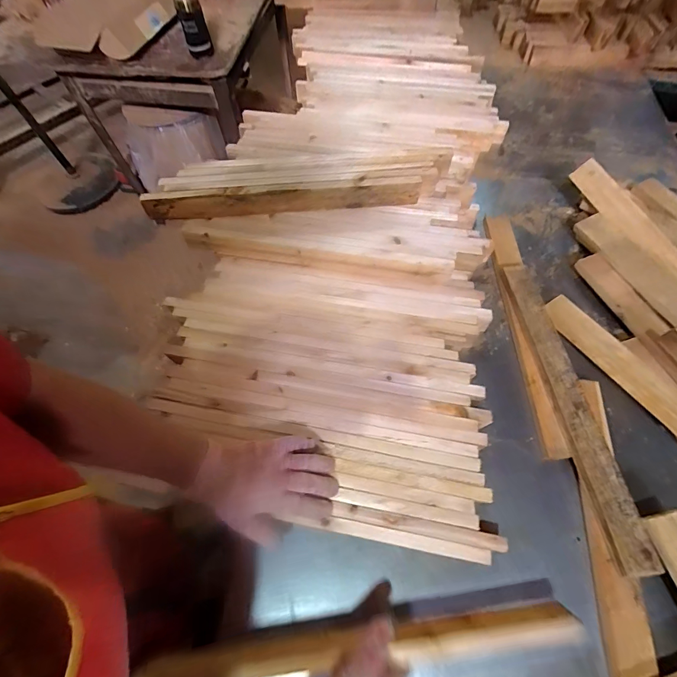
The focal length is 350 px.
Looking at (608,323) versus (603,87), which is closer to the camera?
(608,323)

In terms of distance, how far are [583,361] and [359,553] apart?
49.6 cm

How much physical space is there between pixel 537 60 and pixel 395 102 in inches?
21.55

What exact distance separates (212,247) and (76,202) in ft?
7.309

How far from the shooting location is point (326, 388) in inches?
21.63

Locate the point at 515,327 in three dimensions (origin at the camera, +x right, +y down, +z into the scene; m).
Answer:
(0.323, -0.020, 0.629)

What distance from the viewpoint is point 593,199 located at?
28.05 inches

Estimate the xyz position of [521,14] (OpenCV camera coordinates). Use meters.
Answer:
(0.585, -1.035, 1.103)

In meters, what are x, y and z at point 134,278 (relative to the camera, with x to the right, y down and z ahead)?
(-1.053, -0.310, 1.783)

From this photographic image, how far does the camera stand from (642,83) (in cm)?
104.9

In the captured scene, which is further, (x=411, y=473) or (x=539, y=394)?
(x=539, y=394)

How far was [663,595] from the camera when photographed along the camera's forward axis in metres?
0.462

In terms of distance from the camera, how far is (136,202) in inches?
74.37

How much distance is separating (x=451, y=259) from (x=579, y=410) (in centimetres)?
31.4

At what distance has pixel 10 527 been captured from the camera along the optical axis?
0.211 m

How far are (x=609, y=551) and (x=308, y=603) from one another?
413 millimetres

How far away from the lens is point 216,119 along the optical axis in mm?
1430

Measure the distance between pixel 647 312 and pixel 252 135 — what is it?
873 millimetres

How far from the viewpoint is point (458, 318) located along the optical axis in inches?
23.78

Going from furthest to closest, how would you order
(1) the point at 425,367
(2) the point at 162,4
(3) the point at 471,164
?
(2) the point at 162,4, (3) the point at 471,164, (1) the point at 425,367

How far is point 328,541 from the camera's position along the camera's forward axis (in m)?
0.506

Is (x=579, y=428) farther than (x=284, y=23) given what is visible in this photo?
No

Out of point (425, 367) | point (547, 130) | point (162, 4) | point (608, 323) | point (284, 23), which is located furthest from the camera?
point (284, 23)
